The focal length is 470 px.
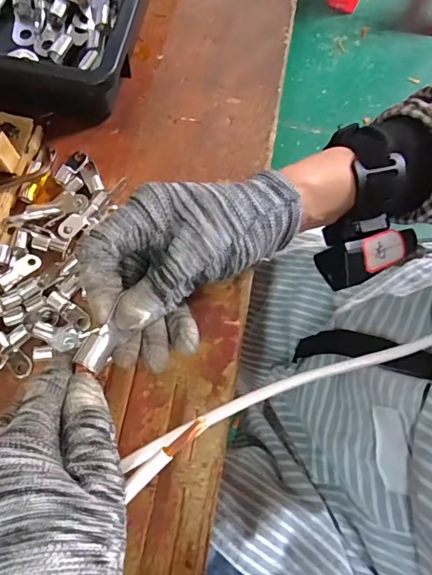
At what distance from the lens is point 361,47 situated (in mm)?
1261

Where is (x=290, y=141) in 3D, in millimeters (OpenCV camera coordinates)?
(182, -370, 1152)

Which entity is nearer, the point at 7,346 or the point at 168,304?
the point at 168,304

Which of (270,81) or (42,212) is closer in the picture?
(42,212)

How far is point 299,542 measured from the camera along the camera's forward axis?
37.8cm

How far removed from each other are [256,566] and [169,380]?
0.178 meters

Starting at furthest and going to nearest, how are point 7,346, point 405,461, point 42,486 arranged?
point 405,461 → point 7,346 → point 42,486

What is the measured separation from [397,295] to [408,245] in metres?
0.080

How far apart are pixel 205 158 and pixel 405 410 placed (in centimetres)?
22.6

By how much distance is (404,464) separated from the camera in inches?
13.40

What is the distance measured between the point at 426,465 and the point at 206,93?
11.83 inches

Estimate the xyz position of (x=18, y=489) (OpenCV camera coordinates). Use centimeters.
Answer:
(-7.4, 7.4, 18.0)

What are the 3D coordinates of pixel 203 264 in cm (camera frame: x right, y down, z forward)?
(-0.7, -1.4, 24.5)

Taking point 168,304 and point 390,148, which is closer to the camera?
point 168,304

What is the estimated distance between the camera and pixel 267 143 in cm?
35.2

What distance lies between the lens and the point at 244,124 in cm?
35.6

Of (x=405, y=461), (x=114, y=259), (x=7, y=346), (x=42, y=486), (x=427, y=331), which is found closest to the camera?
(x=42, y=486)

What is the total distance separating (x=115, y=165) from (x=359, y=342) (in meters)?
0.237

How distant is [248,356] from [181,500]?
12.72 inches

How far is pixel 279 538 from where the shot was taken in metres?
0.381

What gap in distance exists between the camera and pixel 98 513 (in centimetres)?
18.7

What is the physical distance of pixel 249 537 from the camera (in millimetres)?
381

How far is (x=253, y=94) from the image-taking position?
14.37 inches
